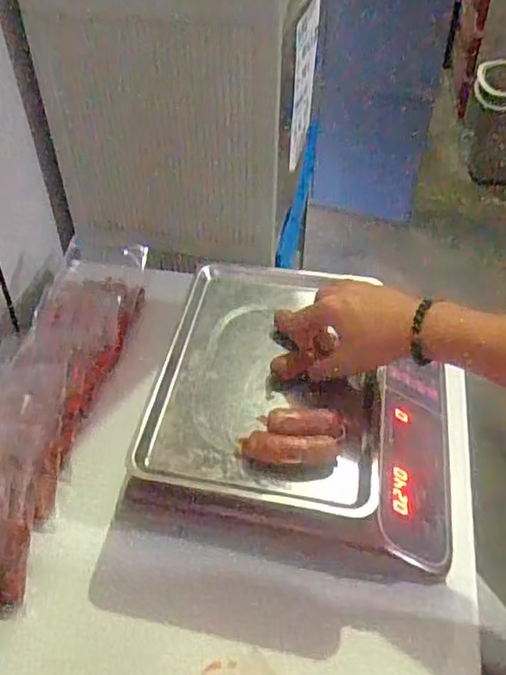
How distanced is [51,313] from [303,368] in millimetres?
375

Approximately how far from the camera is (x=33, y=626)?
1.955 feet

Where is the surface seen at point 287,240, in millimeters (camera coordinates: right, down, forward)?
(61, -177, 1134)

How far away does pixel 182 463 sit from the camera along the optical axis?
59.8 cm

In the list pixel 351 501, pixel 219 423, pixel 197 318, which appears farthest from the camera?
pixel 197 318

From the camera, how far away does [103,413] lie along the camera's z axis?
76.3cm

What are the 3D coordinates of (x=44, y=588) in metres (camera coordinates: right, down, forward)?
(-0.210, 0.250, 0.614)

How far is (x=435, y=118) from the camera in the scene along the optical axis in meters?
2.291

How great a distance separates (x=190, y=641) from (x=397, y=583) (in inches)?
8.32

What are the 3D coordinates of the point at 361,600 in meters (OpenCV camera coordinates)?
(0.105, 0.259, 0.636)

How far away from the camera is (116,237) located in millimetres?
1014

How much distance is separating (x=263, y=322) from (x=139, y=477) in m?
0.250

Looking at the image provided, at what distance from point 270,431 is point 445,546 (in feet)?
0.640

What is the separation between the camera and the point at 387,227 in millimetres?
2236

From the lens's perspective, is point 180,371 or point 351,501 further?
point 180,371

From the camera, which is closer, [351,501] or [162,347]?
[351,501]

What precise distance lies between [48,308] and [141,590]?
1.286 ft

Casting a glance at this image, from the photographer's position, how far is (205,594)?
0.640 meters

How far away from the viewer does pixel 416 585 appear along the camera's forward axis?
0.638 m

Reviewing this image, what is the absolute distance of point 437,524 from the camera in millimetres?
625

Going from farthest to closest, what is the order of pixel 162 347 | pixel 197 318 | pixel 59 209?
1. pixel 59 209
2. pixel 162 347
3. pixel 197 318
